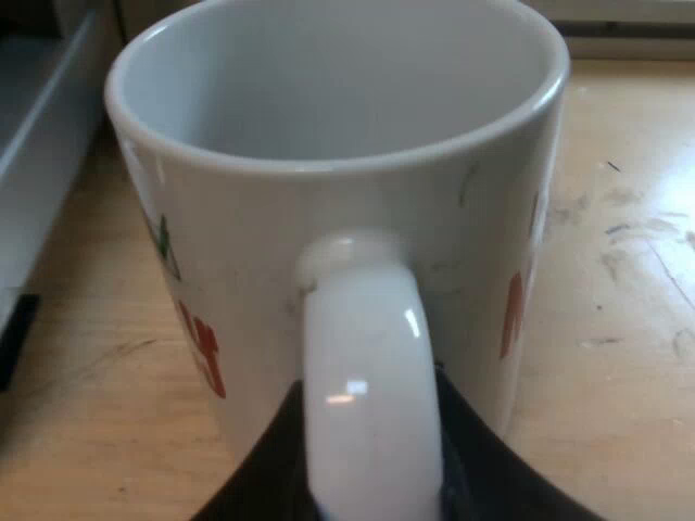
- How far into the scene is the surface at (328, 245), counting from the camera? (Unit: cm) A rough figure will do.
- The camera is 10 cm from the surface at (328, 245).
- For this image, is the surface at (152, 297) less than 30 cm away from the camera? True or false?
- true
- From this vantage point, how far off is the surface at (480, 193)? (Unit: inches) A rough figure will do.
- Looks like 4 in.
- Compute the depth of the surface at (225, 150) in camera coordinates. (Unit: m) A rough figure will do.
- Roughly 0.15 m.
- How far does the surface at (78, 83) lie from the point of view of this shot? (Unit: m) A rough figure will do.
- It's roughly 0.22 m from the lens.
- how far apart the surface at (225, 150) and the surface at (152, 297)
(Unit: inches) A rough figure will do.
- 3 in
